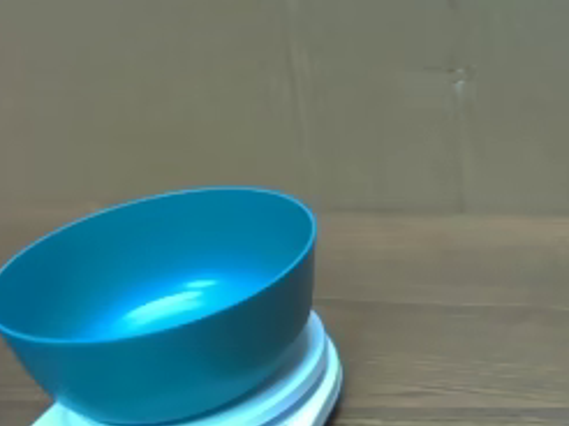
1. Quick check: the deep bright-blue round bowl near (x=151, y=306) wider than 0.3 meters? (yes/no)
no
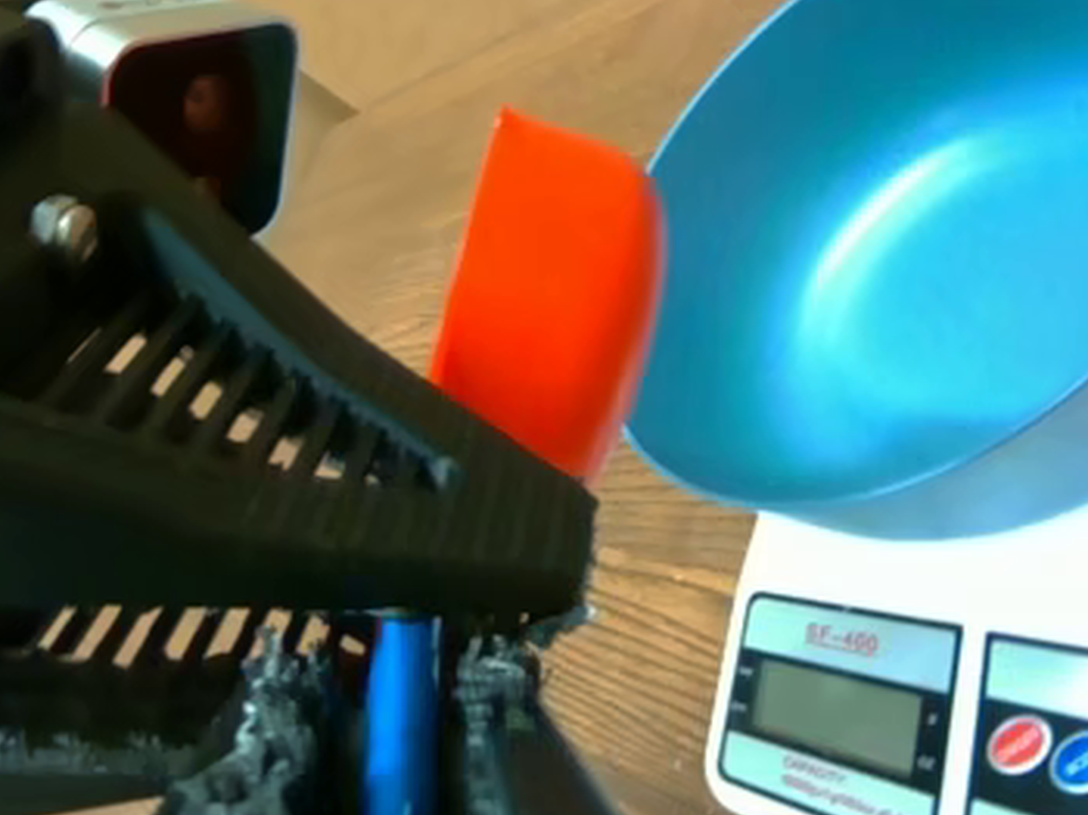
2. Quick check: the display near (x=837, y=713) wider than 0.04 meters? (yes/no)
no
